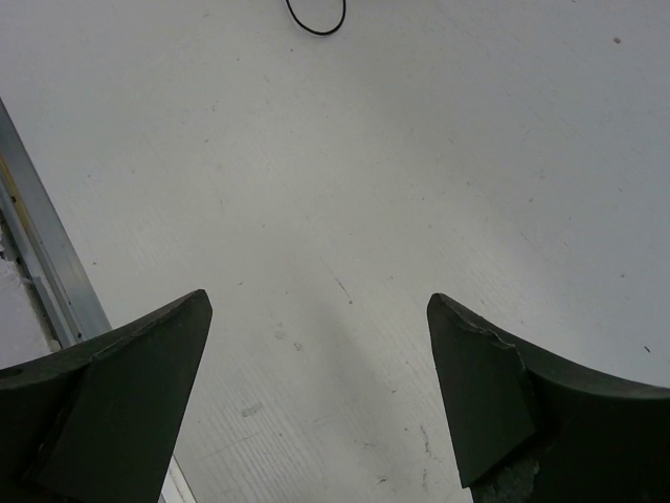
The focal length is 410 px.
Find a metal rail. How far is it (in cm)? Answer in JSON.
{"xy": [41, 261], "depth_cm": 32.3}
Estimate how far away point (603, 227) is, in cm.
30.0
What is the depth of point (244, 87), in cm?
36.2
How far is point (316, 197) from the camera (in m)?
0.323
